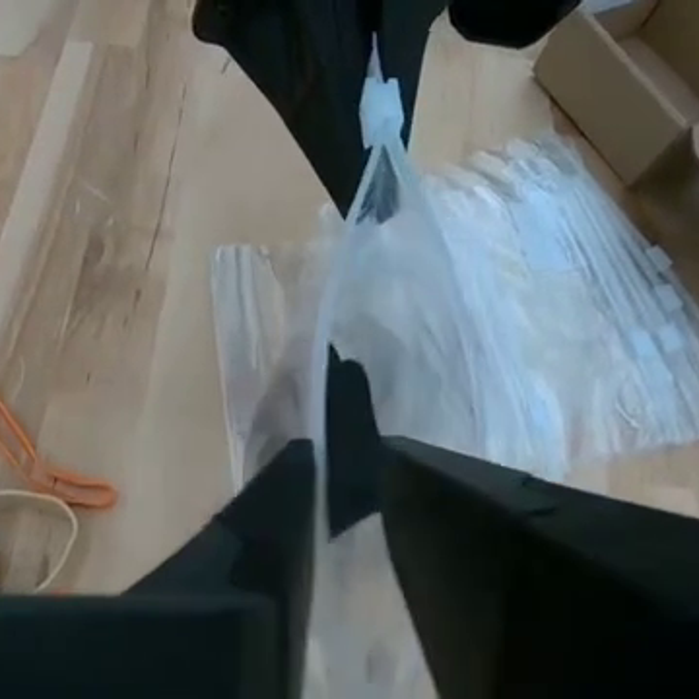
**How far off are the gripper fingertips from the cardboard box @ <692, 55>? Round it. Don't use digits.**
forty-five centimetres

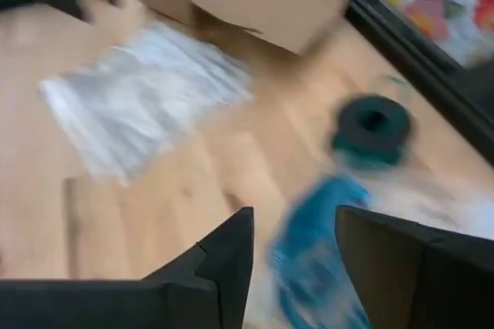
**How far off are the gripper fingertips from the cardboard box @ <286, 22>? Round it. Don't use digits.**
twenty-eight centimetres

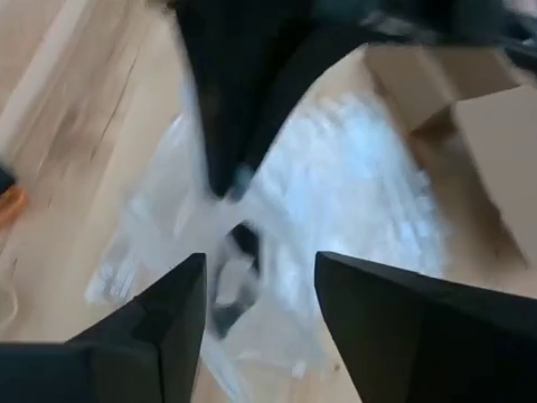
**How far off are the gripper fingertips from the cardboard box @ <536, 163>? Round it. Don't use digits.**
thirty-five centimetres

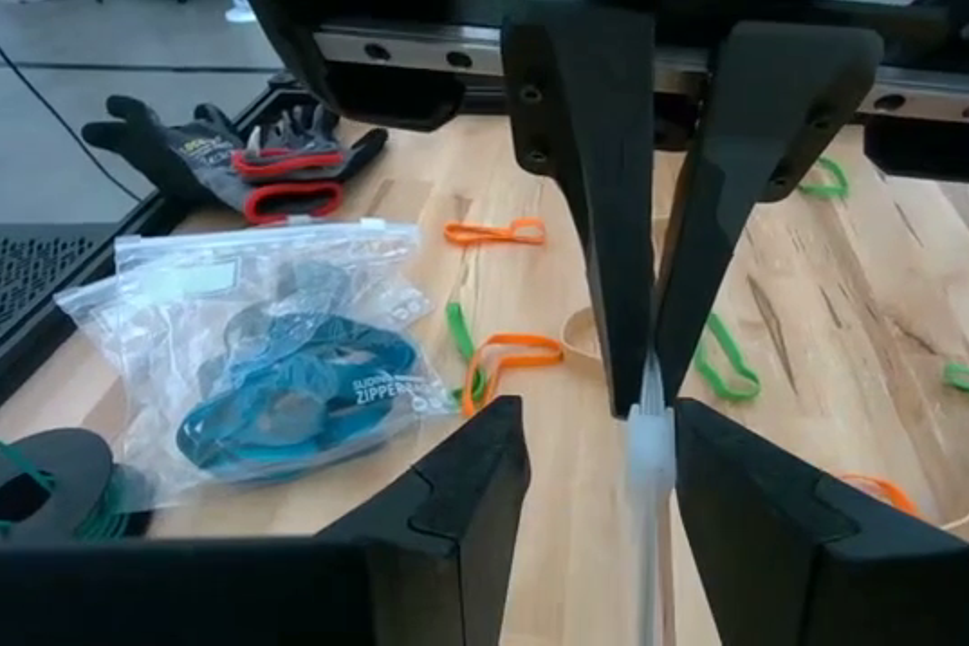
**How far off are the gripper fingertips from the spool @ <46, 516>? Round it. Don't use digits.**
twenty-five centimetres

